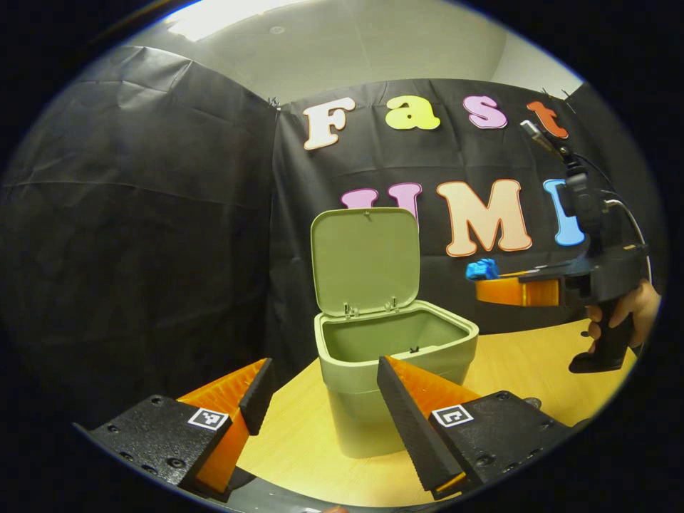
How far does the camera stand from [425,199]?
0.748 m

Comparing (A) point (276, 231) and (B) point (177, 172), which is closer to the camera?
(B) point (177, 172)

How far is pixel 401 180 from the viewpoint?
0.776 metres

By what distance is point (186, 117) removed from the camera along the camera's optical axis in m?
0.430

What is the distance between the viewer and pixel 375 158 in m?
0.805

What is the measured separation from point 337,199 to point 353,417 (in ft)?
2.669

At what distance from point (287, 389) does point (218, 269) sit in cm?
45.7

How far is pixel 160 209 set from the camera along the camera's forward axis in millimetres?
417

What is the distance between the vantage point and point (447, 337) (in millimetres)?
312

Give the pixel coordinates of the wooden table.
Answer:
(533, 363)

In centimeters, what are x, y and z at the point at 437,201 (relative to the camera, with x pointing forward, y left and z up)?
(73.3, -34.4, 22.0)

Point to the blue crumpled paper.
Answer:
(482, 269)

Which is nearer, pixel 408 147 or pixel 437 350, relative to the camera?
pixel 437 350

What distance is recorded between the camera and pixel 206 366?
0.515 m

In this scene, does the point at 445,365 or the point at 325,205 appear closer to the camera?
the point at 445,365

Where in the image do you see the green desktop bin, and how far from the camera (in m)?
(362, 403), 0.207 m

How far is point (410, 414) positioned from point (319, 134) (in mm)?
1084

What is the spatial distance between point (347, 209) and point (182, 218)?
455mm

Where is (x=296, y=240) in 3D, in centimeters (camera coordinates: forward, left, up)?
(93.7, 19.4, 7.7)

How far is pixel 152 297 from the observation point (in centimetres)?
39.1
